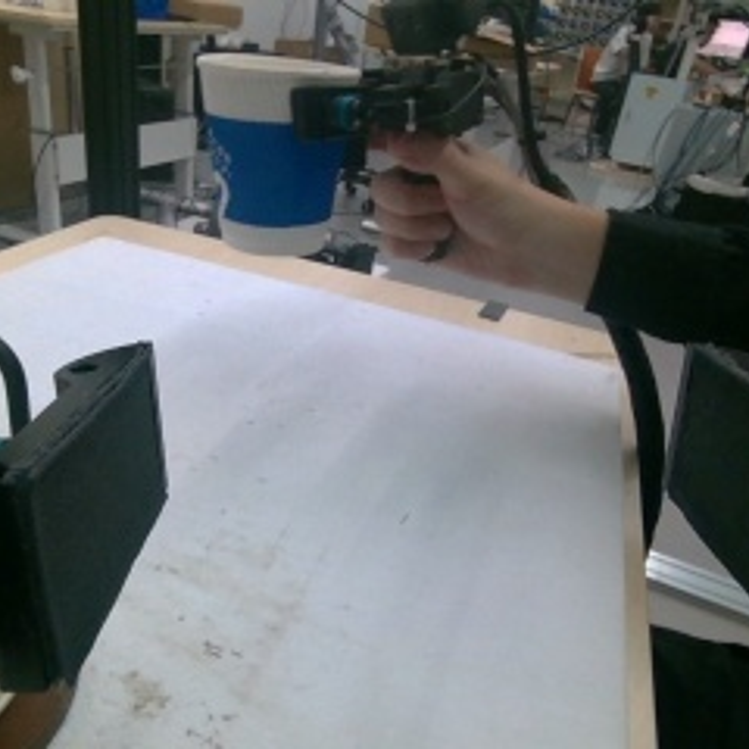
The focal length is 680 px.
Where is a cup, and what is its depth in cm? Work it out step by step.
Position in the image: (276, 170)
Edge pixels: (213, 149), (341, 163)
Span in pixels = sqrt((341 - 213)^2 + (163 - 149)^2) = 129 px
Real span ≈ 6.4 cm
Depth = focal length * real span / span in pixels = 680 * 6.4 / 129 = 33.7 cm
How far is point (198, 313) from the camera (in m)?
0.553
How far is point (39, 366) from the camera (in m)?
0.444
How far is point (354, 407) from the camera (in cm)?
45.0
